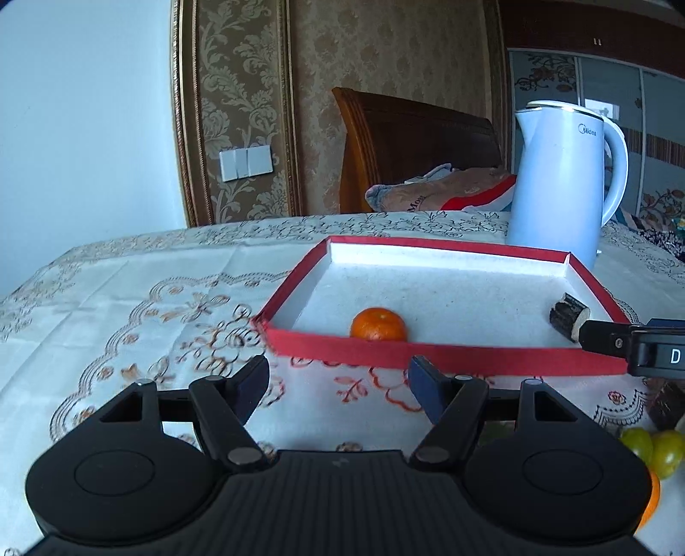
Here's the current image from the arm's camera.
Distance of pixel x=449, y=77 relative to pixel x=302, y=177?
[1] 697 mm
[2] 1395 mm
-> [2] 1395 mm
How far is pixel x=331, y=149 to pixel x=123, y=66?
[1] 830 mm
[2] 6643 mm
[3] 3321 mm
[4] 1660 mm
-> [1] 830 mm
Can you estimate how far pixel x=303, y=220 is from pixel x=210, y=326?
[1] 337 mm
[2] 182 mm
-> [1] 337 mm
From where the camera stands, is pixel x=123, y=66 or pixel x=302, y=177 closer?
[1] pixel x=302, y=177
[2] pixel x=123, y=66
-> [2] pixel x=123, y=66
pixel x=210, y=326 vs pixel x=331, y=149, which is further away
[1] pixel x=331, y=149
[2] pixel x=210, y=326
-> [1] pixel x=331, y=149
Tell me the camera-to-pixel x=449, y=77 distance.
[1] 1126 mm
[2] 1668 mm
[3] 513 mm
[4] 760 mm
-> [2] 1668 mm
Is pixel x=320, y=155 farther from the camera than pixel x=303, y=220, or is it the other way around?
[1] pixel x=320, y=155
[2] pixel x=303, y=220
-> [1] pixel x=320, y=155
